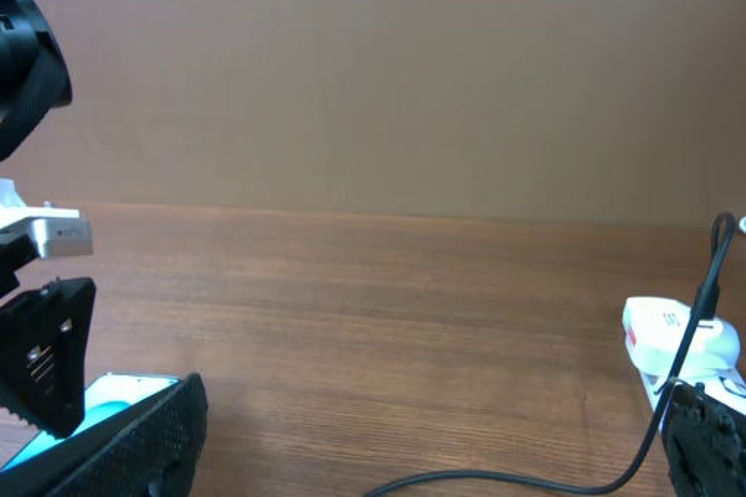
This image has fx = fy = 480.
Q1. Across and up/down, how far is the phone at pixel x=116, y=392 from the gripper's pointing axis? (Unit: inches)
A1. left: 9.1in, down: 6.9in

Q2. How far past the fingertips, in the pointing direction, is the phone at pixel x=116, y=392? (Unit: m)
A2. 0.188m

